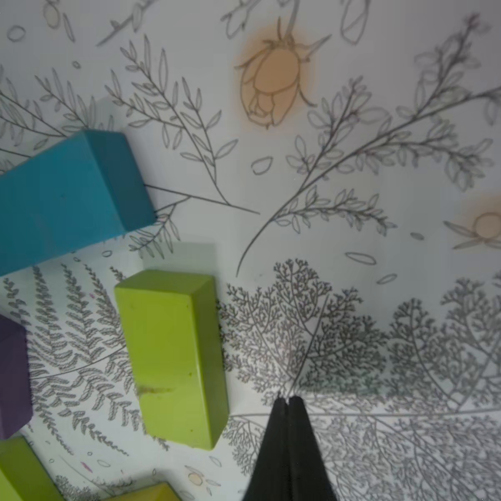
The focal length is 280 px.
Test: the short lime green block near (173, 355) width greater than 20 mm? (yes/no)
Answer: yes
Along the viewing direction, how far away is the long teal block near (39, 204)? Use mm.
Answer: It's roughly 91 mm from the lens.
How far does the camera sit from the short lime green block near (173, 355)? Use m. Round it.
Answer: Looks like 0.09 m.
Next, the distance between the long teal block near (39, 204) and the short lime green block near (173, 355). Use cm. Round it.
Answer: They're about 6 cm apart.
